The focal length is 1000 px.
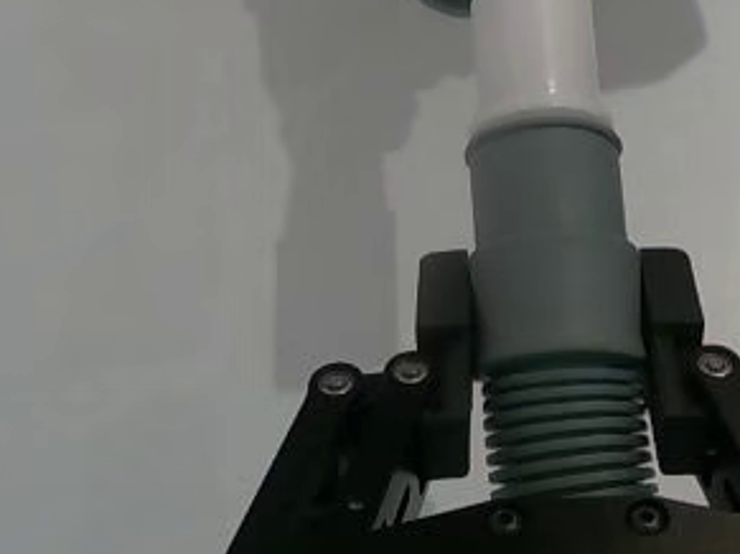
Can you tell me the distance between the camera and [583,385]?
154 millimetres

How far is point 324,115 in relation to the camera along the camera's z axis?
31.4cm

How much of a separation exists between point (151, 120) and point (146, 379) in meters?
0.086

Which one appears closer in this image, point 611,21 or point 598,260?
point 598,260

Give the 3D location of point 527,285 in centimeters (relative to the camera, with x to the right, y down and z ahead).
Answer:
(2.5, 0.1, 15.9)

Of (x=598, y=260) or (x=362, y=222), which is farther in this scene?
(x=362, y=222)

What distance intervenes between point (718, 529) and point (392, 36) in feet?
0.764

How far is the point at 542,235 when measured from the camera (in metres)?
0.160

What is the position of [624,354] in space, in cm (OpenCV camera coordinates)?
(4.0, 1.2, 15.4)

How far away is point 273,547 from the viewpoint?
12.4 centimetres

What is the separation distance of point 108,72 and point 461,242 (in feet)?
0.445

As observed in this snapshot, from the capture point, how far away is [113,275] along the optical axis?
1.003ft

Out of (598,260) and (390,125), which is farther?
(390,125)

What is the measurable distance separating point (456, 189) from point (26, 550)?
14.7cm

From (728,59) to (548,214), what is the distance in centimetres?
16.2

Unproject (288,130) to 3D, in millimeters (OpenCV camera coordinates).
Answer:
(-24, -46, 314)

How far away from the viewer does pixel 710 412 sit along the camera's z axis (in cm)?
14.6

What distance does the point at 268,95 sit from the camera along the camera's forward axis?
1.054 ft

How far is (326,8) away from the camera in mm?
330

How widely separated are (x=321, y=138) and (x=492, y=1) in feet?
0.457

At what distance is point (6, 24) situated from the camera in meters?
0.356
